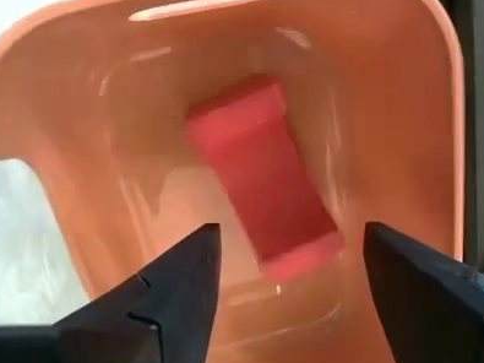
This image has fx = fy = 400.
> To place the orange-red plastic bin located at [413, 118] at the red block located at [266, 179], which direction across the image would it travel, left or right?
Left
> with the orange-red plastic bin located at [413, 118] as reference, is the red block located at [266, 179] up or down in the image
Down
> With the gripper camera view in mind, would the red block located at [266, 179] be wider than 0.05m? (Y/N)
N
